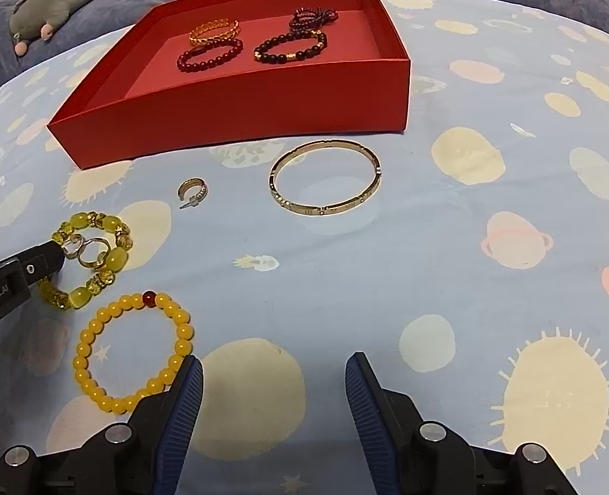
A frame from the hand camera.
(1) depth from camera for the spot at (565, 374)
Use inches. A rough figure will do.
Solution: Roughly 5 in from the viewpoint.
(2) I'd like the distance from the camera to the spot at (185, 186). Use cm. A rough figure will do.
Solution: 20 cm from the camera.
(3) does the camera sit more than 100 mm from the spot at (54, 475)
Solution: Nope.
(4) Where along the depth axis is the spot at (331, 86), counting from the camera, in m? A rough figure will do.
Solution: The depth is 0.18 m.
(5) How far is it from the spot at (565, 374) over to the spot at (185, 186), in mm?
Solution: 224 mm or so.
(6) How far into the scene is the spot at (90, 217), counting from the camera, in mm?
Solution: Roughly 203 mm.
